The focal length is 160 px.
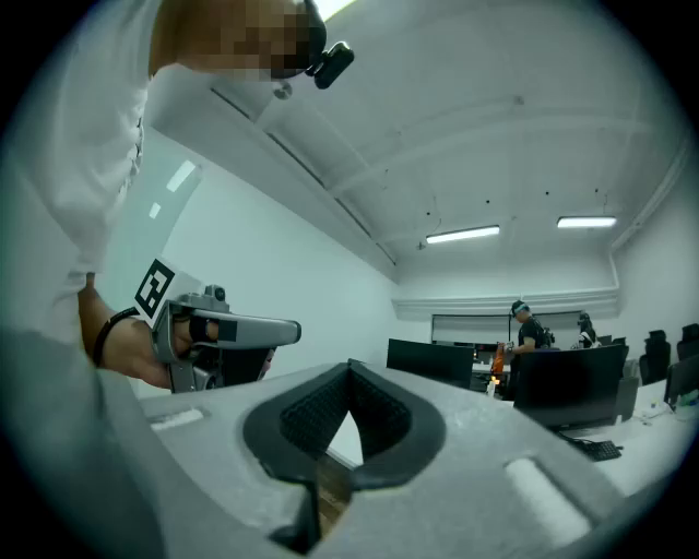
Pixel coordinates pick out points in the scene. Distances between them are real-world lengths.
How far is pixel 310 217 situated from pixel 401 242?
2414 mm

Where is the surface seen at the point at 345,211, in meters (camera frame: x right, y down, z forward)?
(-0.081, -1.235, 2.868)

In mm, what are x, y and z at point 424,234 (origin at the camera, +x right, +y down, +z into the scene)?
(1497, -908, 3104)

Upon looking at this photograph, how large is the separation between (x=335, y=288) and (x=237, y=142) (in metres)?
2.421

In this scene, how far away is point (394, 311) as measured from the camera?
4.000 m

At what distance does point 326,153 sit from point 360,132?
0.644m

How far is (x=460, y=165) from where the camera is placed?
6.018ft

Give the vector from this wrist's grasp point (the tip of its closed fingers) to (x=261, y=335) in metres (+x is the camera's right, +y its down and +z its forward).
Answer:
(-0.076, 0.000, 0.033)

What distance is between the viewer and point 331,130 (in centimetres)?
182.8

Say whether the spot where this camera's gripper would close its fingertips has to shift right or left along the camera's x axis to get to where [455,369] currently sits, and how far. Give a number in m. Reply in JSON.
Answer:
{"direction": "right", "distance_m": 0.725}

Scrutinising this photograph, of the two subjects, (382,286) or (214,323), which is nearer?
(214,323)

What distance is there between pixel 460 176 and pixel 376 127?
1432 millimetres

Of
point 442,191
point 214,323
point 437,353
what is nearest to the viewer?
point 214,323

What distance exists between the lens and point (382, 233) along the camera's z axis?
361.0 cm

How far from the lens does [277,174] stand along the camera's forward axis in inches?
75.48

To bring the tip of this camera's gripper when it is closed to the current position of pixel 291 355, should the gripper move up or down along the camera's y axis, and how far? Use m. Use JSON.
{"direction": "down", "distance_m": 0.819}

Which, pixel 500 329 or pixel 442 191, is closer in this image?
pixel 442 191

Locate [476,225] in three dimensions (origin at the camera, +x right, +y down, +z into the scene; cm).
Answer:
(253.7, -107.7, 274.5)

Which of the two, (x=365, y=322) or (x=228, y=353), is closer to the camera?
(x=228, y=353)

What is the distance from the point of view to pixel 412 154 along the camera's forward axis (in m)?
1.783

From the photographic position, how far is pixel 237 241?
56.69 inches

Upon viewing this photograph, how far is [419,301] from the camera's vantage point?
11.998 feet

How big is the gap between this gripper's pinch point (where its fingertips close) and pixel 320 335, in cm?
215.6

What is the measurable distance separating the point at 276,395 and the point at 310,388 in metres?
0.018

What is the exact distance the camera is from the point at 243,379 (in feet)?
0.528

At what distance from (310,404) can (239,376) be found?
0.157m

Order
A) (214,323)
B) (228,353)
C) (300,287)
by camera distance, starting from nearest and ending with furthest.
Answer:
(214,323) < (228,353) < (300,287)
